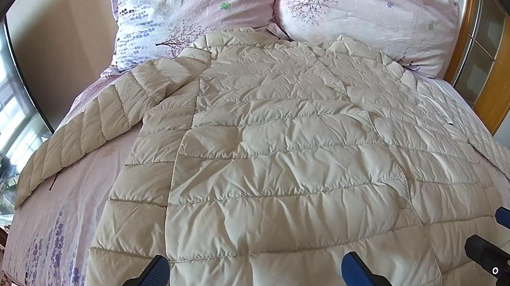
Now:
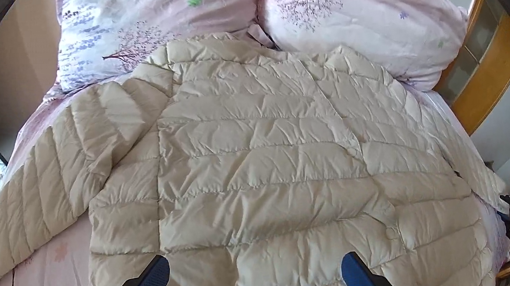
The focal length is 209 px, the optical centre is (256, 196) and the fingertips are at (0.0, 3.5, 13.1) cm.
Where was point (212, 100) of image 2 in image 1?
[238, 65]
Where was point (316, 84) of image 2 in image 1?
[317, 59]
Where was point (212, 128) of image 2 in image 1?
[236, 77]
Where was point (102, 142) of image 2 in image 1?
[159, 84]
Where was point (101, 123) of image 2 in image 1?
[158, 76]
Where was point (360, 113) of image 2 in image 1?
[351, 75]
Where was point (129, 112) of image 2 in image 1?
[179, 71]
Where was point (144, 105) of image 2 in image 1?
[190, 68]
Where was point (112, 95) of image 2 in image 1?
[166, 63]
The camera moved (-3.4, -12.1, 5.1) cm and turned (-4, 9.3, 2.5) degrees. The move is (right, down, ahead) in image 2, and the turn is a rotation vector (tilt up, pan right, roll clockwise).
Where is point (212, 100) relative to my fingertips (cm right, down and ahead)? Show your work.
Match in image 1: (238, 65)
Lens distortion: too large to triangulate
Depth by eye ≈ 21.5 cm
Right of the camera ≈ -4.9 cm
Down from the camera ≈ -10.9 cm
Offset = (right, down, depth) - fingertips = (-4.9, -10.9, 21.5) - (0.0, 3.5, 13.1) = (-4.9, -14.4, 8.4) cm
Between the fingers? no
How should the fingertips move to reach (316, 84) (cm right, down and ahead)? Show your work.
Match in image 1: (317, 59)
Lens distortion: too large to triangulate
Depth by eye ≈ 26.0 cm
Right of the camera ≈ 8.7 cm
Down from the camera ≈ -16.2 cm
Offset = (right, down, depth) - fingertips = (8.7, -16.2, 26.0) - (0.0, 3.5, 13.1) = (8.7, -19.7, 12.9) cm
Between the fingers? no
